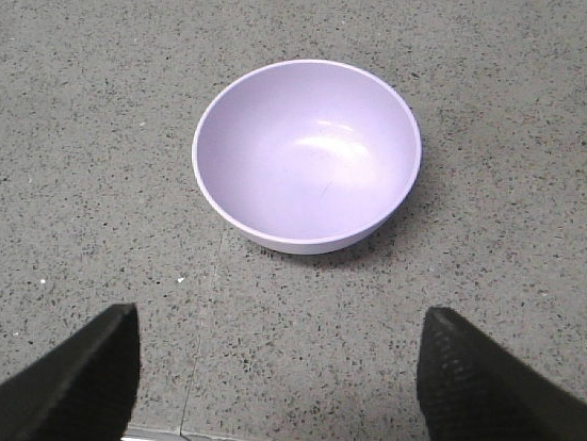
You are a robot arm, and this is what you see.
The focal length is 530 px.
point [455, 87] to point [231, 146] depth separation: 5.6 cm
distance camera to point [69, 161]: 38.5 cm
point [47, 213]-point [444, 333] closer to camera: point [444, 333]
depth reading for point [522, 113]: 38.6 cm
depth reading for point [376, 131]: 34.3 cm
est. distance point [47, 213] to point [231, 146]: 13.9 cm
